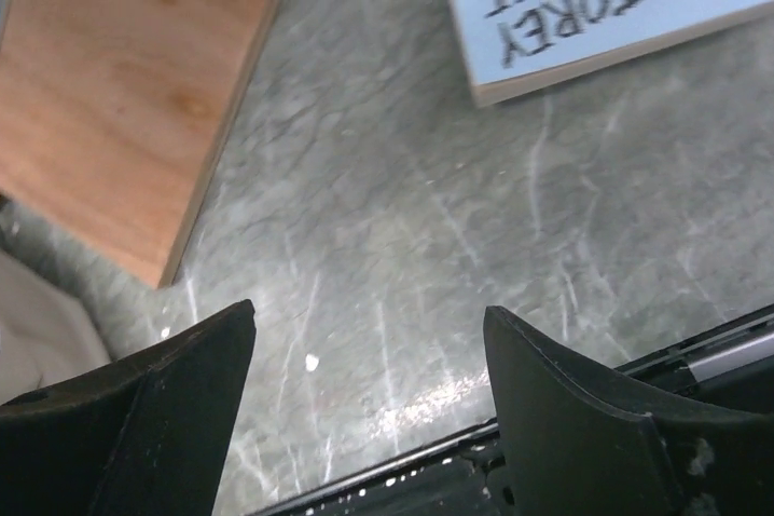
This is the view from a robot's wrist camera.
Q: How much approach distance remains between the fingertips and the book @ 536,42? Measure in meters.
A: About 0.096 m.
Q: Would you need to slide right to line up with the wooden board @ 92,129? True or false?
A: False.
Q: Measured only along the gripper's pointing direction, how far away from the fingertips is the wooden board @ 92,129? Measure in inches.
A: About 6.6 in.
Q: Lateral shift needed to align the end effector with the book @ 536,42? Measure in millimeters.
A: Right 63 mm.
